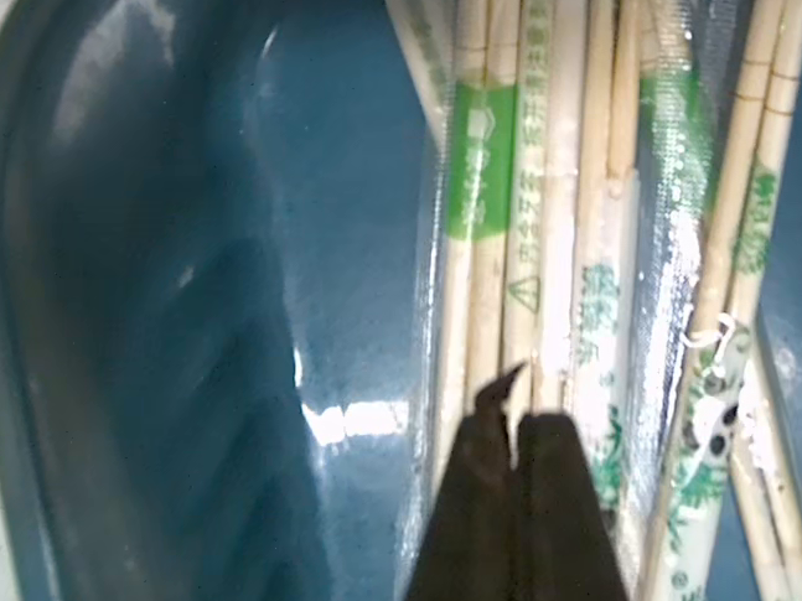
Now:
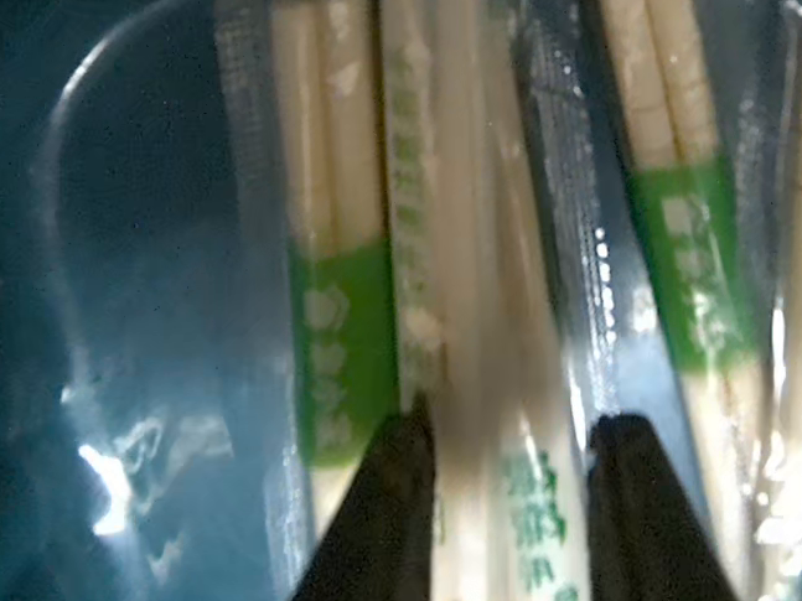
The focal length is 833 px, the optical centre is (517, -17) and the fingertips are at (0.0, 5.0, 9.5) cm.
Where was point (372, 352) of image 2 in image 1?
[503, 159]
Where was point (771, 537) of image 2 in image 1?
[695, 343]
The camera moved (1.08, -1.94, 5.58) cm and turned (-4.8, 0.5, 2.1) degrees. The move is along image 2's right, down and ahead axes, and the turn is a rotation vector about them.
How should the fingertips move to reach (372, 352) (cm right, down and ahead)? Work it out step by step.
Same point in image 1: (503, 159)
Lens distortion: small
Without the rotation = (503, 159) rotated by (4.8, -0.5, -2.1) degrees = (501, 88)
Shift in y = 88 - 352 = -264 px
Pixels from centre = 88 - (-17) = 105 px
Depth = (focal length * move down - pixels from centre * move ahead) / shift = (833 * (-1.94) - 105 * 5.58) / (-264) = (-1616.02 - 585.9) / (-264) = -2201.92 / (-264) = 8.3 cm
Right of the camera: about -1.5 cm
Down from the camera: about 3.5 cm
From the fingertips = (right, down, depth) - fingertips = (-1.5, 3.5, 8.3) - (0.0, 5.0, 9.5) = (-1.5, -1.5, -1.2) cm
Between the fingers? no
